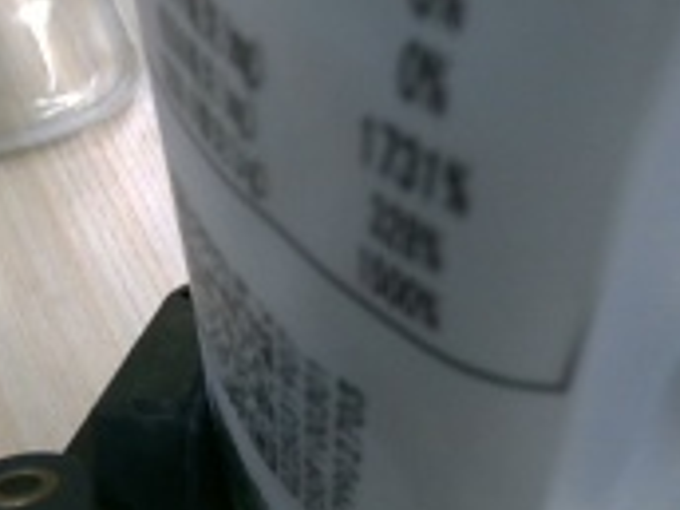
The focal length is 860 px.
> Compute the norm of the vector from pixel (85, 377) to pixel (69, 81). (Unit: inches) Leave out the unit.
2.8
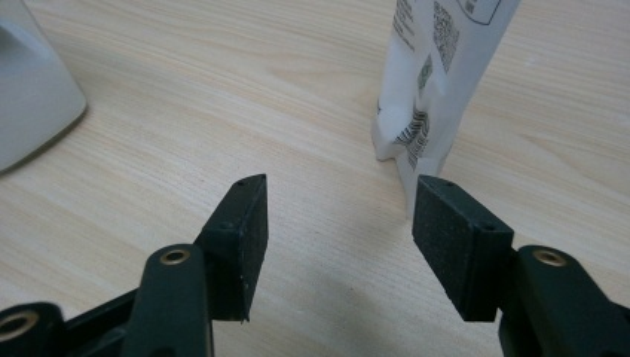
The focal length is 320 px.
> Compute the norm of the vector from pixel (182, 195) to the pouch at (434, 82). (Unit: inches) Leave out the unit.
4.7
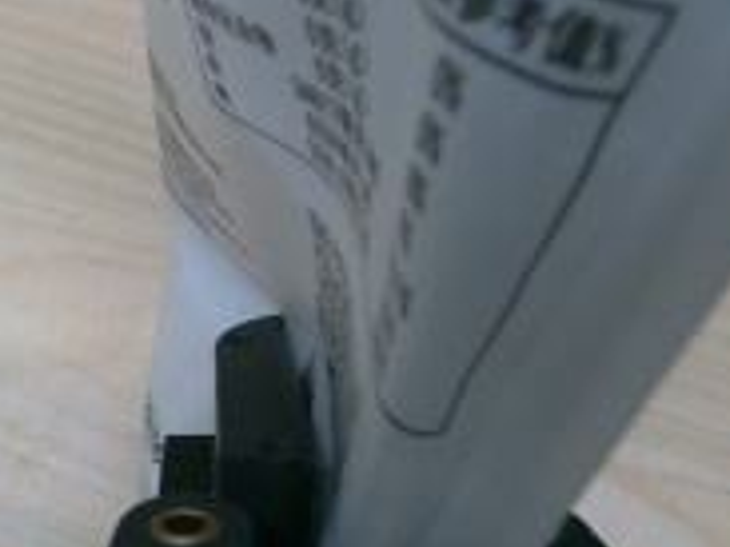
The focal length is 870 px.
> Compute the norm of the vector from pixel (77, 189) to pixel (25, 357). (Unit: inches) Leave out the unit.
1.8
